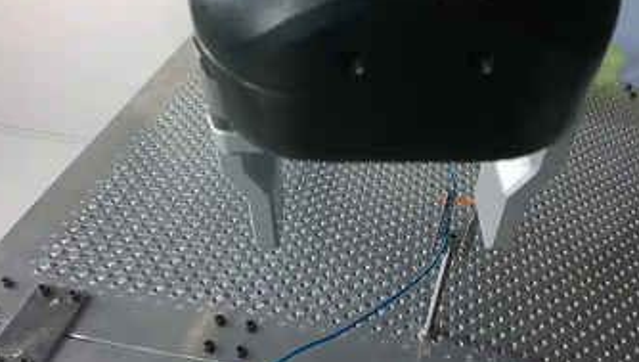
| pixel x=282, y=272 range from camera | 60.7 centimetres |
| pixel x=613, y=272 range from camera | 63.5 centimetres |
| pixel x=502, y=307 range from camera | 58.5 centimetres |
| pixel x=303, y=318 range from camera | 55.9 centimetres |
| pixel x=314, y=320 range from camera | 55.7 centimetres |
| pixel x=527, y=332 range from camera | 56.0 centimetres |
